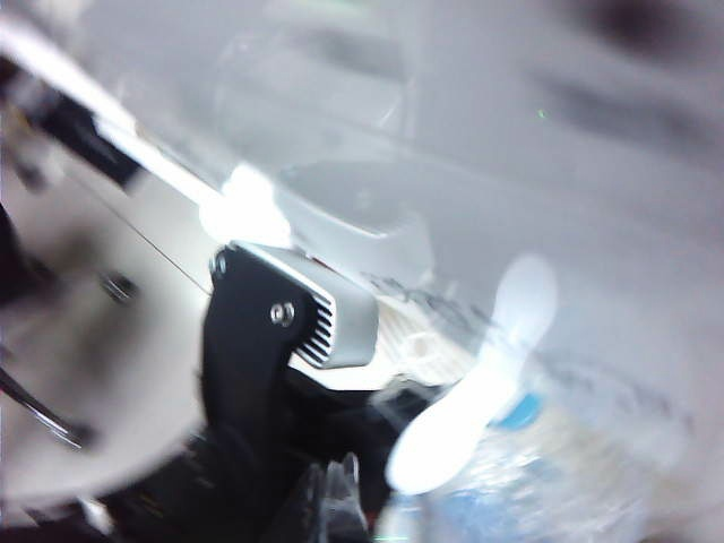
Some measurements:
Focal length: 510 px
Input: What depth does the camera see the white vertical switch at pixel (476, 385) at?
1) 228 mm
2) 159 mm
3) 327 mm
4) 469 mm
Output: 2
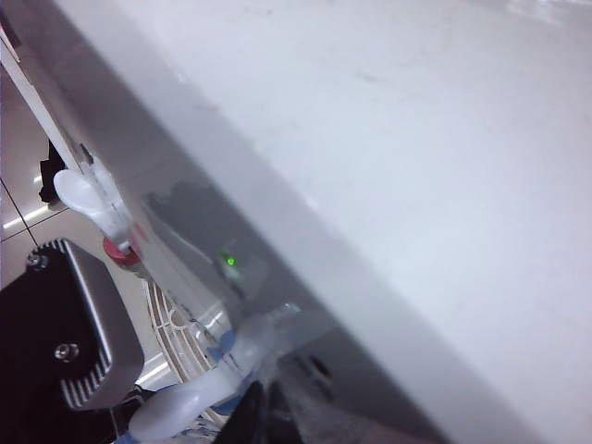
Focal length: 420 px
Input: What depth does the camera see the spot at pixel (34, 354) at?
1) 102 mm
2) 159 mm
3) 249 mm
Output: 2
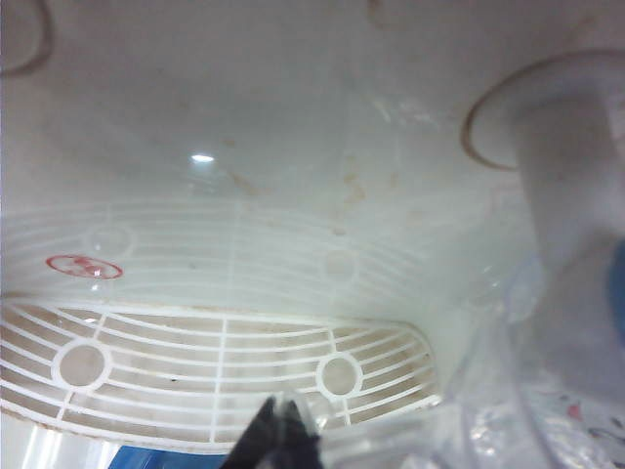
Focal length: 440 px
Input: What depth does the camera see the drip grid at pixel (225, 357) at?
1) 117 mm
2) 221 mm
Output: 2
